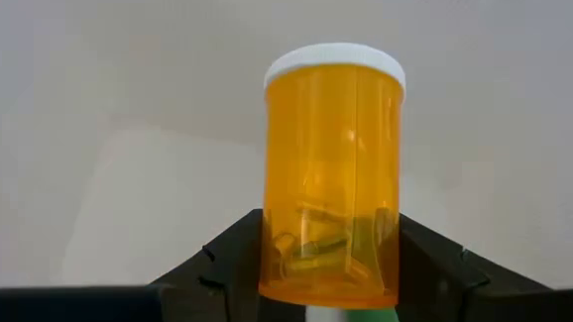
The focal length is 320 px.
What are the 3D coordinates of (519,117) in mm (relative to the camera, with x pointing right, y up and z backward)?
(281, 53, -382)

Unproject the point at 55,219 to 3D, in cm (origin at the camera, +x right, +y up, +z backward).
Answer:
(-17.2, -4.4, -23.8)

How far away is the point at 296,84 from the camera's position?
89 millimetres

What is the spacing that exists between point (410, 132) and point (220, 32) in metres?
0.243

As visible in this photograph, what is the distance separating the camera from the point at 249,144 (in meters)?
0.312

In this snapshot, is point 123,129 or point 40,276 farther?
point 123,129

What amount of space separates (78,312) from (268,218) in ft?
0.189

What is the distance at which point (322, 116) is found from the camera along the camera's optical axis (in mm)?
85

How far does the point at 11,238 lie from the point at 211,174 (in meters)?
0.148

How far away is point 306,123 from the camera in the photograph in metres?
0.086

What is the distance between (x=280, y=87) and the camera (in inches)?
3.65

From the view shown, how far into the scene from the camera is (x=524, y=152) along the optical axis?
0.375 metres

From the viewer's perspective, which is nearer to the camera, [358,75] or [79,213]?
[358,75]

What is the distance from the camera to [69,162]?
258 mm

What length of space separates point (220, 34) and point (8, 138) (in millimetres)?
218

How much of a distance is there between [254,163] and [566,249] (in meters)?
0.346

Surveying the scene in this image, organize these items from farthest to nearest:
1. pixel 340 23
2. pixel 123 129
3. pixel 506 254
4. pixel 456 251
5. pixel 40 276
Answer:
pixel 340 23, pixel 506 254, pixel 123 129, pixel 40 276, pixel 456 251

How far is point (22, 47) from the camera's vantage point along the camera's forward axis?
0.959ft

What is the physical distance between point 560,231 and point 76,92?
20.08 inches

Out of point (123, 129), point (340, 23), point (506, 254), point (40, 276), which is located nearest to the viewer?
point (40, 276)

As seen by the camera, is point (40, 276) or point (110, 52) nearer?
point (40, 276)

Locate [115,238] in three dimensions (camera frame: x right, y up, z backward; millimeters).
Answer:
(-131, -59, -245)

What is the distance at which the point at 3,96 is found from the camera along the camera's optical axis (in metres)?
0.268
